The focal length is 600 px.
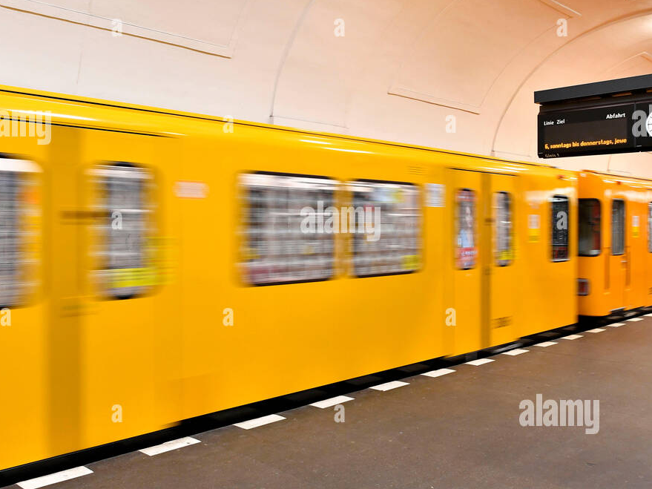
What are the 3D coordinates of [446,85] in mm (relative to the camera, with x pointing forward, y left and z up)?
(12415, -2521, 3301)

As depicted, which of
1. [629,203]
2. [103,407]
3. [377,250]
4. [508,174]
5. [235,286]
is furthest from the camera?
[629,203]

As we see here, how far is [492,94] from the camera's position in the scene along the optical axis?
44.9ft

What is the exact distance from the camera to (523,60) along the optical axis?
13260mm

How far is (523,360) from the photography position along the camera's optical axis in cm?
798

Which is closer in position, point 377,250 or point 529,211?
point 377,250

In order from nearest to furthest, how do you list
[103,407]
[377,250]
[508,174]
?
[103,407] < [377,250] < [508,174]

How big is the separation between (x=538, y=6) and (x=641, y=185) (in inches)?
163

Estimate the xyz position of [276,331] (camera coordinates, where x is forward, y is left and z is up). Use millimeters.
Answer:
(5666, 471, -827)

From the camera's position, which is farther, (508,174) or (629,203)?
(629,203)

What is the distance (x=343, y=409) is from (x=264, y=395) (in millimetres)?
838

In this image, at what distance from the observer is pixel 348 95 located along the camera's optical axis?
10892mm

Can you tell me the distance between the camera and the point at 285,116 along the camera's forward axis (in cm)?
1017

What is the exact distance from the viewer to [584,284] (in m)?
10.6

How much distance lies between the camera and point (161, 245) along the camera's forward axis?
4.82 metres

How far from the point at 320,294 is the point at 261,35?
192 inches

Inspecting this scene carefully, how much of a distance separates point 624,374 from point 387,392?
3.09 metres

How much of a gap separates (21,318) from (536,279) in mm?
7321

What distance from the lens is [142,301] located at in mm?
4705

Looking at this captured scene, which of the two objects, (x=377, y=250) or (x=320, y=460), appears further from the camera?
(x=377, y=250)

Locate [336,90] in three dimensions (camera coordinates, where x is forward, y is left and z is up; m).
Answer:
(10.70, -0.19, 2.74)

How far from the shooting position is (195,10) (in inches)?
325

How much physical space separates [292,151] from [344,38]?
4.96 m
